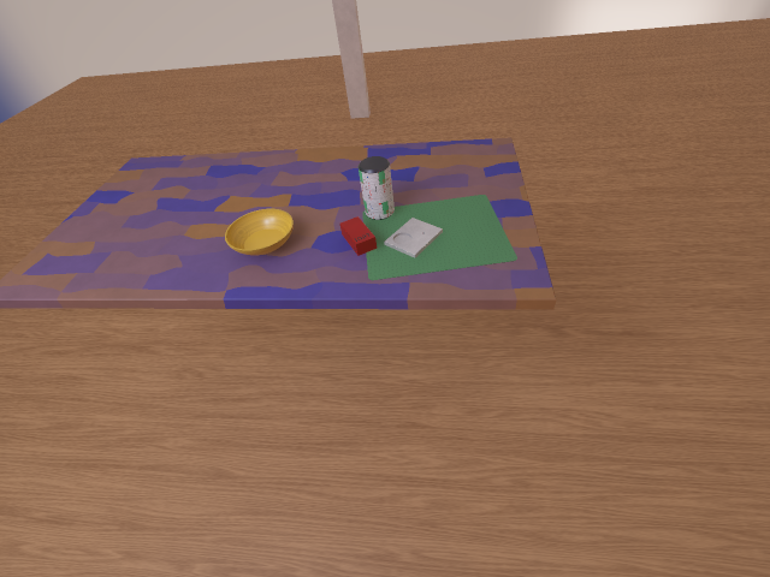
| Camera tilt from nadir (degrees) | 45 |
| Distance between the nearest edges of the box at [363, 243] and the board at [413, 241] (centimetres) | 1.8 |
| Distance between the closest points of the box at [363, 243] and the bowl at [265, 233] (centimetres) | 9.9 |
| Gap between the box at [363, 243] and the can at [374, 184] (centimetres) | 3.5 |
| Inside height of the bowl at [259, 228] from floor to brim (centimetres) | 3.4 |
